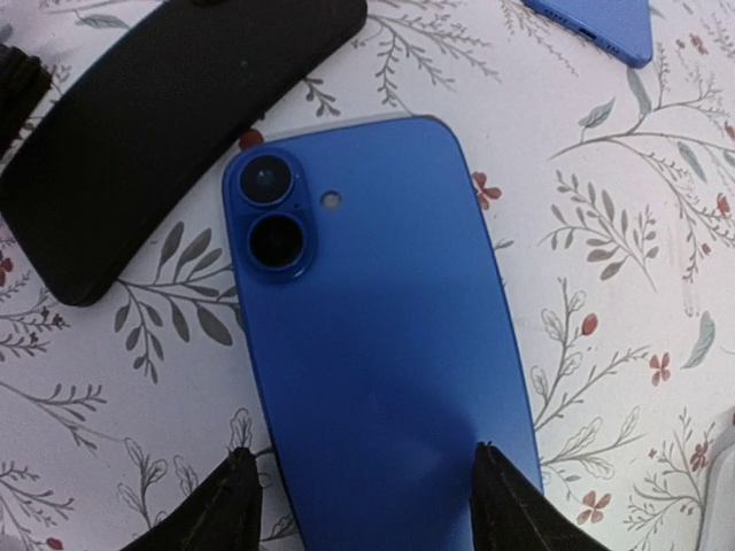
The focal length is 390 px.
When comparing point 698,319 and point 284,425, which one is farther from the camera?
point 698,319

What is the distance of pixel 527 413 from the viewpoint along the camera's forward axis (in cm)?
10.0

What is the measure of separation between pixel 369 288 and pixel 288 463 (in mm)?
51

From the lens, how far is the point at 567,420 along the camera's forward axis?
4.17 inches

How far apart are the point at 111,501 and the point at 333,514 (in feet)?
0.238

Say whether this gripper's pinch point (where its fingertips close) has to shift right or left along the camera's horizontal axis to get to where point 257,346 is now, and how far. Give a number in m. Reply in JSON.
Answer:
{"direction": "left", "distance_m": 0.028}

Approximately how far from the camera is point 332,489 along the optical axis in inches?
3.66

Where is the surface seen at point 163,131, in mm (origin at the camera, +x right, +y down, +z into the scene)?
(-62, -43, 106)

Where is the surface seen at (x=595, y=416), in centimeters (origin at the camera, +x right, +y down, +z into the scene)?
(7.5, 4.8, 10.7)

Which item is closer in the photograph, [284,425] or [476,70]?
[284,425]

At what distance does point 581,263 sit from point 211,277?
0.115m

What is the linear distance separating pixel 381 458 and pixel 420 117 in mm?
103

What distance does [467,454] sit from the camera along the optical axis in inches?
3.80

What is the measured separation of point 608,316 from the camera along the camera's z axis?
112mm

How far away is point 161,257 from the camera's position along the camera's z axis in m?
0.106

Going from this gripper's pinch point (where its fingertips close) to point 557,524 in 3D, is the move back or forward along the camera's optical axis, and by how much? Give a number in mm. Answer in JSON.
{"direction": "back", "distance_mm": 38}

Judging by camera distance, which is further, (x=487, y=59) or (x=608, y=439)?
(x=487, y=59)

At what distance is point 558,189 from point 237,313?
10.9cm

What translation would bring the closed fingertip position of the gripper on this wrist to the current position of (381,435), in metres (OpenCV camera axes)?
(0.004, -0.009, 0.002)

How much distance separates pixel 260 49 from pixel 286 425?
0.115m

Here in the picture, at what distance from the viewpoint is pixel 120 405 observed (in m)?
0.098

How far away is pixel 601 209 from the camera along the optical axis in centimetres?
11.9

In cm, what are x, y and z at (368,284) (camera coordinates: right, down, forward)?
(0.1, 0.4, 10.2)

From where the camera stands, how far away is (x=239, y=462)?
0.271 feet

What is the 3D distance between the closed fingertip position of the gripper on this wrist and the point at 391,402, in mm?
19
